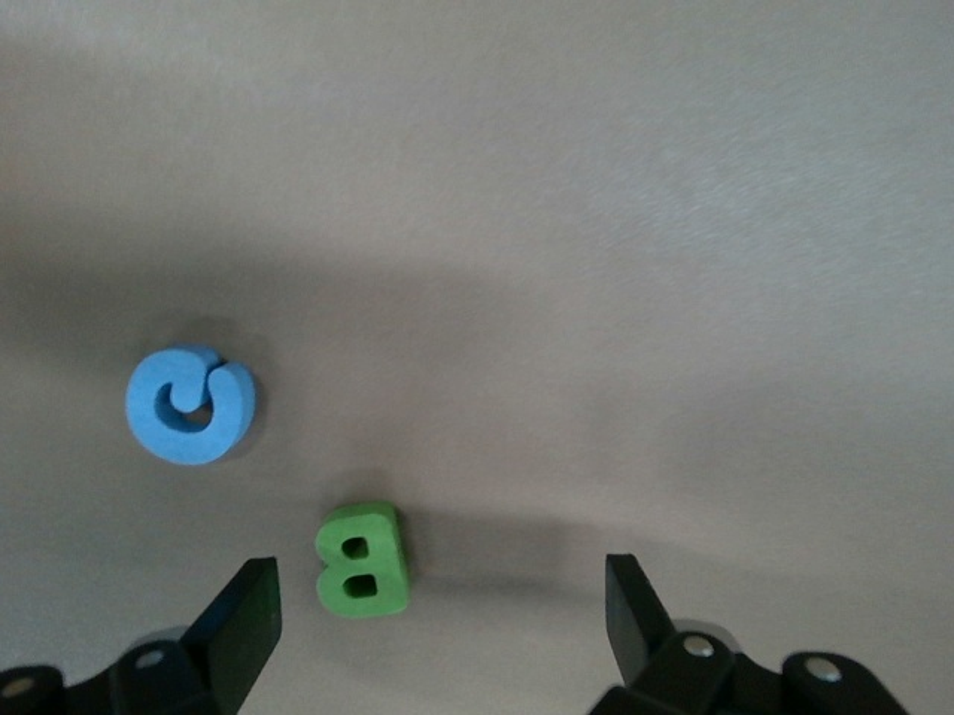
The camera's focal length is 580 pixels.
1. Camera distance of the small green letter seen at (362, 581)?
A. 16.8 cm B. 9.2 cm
A
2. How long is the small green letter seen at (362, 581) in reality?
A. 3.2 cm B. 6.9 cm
A
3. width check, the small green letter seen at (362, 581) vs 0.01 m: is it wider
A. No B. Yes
B
